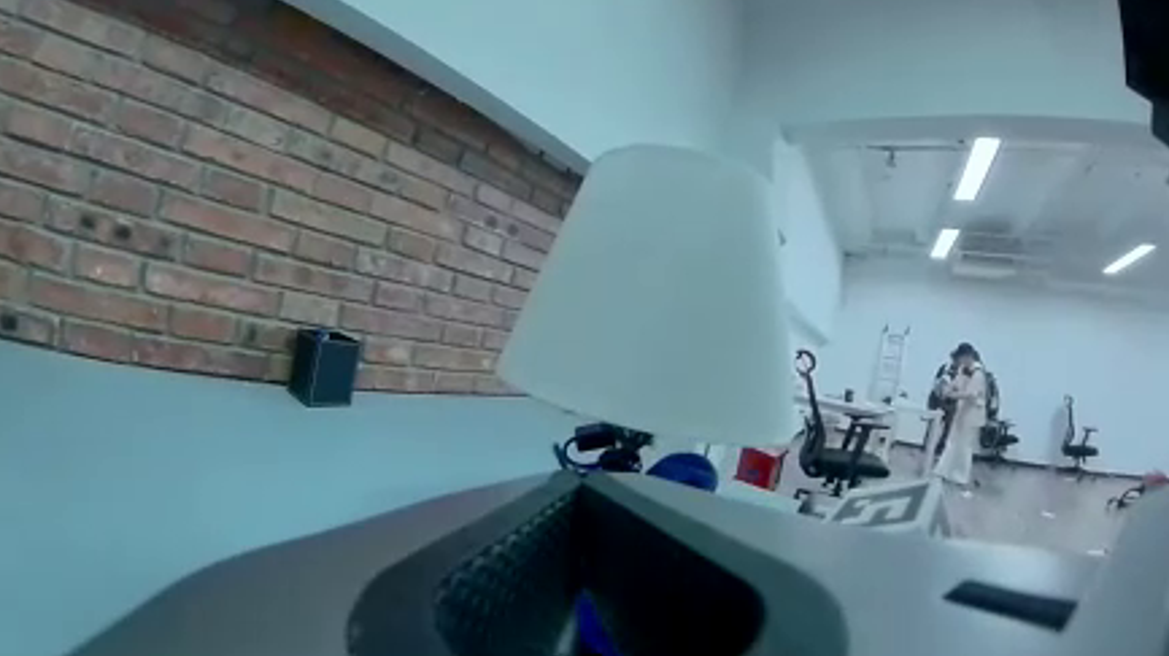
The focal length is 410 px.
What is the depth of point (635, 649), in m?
0.077
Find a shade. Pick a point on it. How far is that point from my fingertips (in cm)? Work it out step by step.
Where the fingertips would meet: pixel (604, 458), depth ≈ 11.0 cm
Shade: pixel (646, 287), depth ≈ 22.0 cm
Forward = object depth − fingertip depth = 22.0 − 11.0 = 11.0 cm
Right of the fingertips ≈ 3.0 cm
Down from the fingertips ≈ -4.5 cm
Total distance = √(forward² + right² + down²) = √(11.0² + 3.0² + (-4.5)²) = 12.3 cm
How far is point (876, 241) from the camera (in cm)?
485.5
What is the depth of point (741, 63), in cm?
202.7
